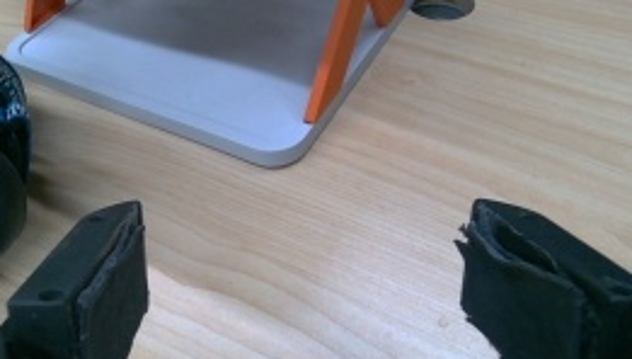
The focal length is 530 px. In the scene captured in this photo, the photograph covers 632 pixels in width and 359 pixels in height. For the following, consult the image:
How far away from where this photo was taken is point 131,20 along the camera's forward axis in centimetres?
38.6

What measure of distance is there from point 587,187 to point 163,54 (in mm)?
271

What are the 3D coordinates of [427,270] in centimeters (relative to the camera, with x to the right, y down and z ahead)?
(5.3, 4.4, 25.9)

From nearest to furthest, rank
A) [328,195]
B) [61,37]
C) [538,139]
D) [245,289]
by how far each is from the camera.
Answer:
[245,289], [328,195], [538,139], [61,37]

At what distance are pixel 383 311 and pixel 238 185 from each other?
106 millimetres

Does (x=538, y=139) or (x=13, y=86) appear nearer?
(x=13, y=86)

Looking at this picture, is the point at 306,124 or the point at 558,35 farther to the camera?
the point at 558,35

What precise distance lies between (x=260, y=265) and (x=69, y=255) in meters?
0.188

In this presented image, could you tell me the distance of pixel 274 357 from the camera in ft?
0.755

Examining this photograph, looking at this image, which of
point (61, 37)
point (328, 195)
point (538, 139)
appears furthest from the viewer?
point (61, 37)

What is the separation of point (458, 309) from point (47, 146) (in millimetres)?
256

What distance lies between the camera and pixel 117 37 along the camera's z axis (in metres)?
0.373

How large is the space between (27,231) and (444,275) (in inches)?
8.65

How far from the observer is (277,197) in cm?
28.9

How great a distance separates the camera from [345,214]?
28.1cm

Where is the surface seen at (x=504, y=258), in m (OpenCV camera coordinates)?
(0.031, 0.013, 0.090)

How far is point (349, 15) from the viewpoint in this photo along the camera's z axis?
0.293m

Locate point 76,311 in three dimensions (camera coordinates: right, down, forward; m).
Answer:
(-0.031, 0.017, 0.065)

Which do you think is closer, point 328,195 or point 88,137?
point 328,195

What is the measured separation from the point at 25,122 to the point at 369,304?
0.192m

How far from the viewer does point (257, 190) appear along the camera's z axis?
292 millimetres

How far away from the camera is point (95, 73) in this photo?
13.59 inches

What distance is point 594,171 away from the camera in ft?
0.984
